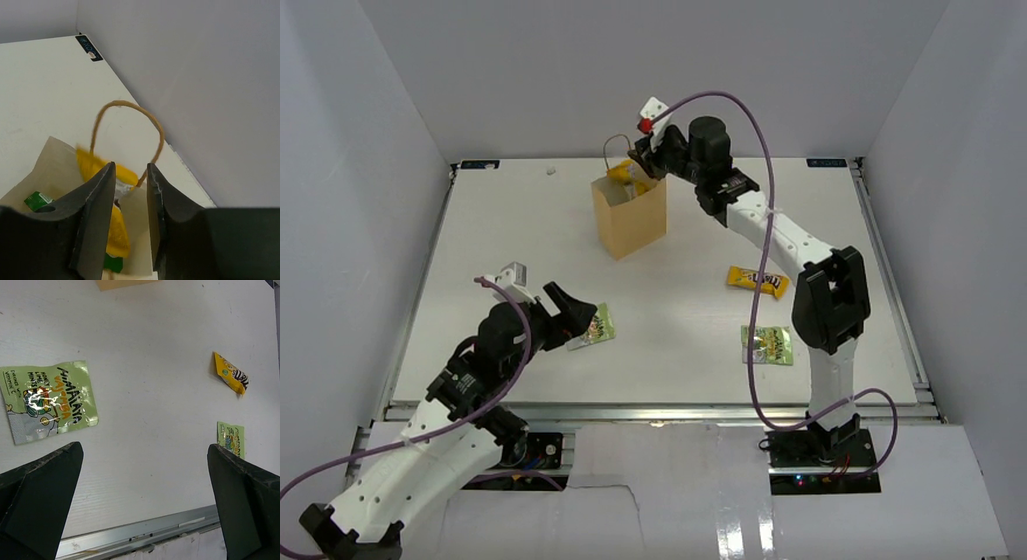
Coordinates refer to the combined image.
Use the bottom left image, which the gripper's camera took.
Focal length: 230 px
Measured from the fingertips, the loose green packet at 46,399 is 182 mm away.
